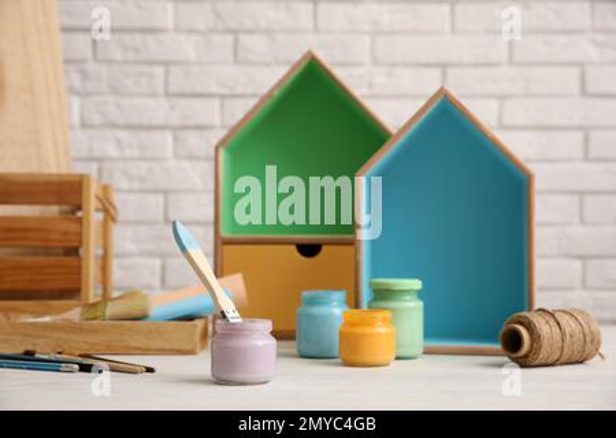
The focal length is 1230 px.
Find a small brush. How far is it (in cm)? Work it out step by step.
Pixel: (204, 271)
Edges: (174, 221), (236, 322)
Apparent size = √((236 − 174)² + (322 − 221)²) = 119 px
Physical size ≈ 11.9 cm
Distance from the camera = focal length × physical size ÷ apparent size = 1230 × 11.9 ÷ 119 = 123.0 cm
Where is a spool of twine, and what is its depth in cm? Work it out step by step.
Pixel: (550, 337)
Edges: (501, 340), (600, 336)
Apparent size = √((600 − 501)² + (340 − 336)²) = 99 px
Physical size ≈ 10.4 cm
Distance from the camera = focal length × physical size ÷ apparent size = 1230 × 10.4 ÷ 99 = 129.2 cm
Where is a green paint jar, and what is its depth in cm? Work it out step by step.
Pixel: (401, 312)
Edges: (390, 278), (416, 356)
Apparent size = √((416 − 390)² + (356 − 278)²) = 82 px
Physical size ≈ 9.1 cm
Distance from the camera = focal length × physical size ÷ apparent size = 1230 × 9.1 ÷ 82 = 136.5 cm
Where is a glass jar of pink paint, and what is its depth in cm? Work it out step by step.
Pixel: (244, 352)
Edges: (226, 383), (262, 319)
Apparent size = √((262 − 226)² + (383 − 319)²) = 73 px
Physical size ≈ 7.1 cm
Distance from the camera = focal length × physical size ÷ apparent size = 1230 × 7.1 ÷ 73 = 119.6 cm
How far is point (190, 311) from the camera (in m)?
1.44
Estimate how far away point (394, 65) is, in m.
1.94
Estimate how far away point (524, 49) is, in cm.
193.9
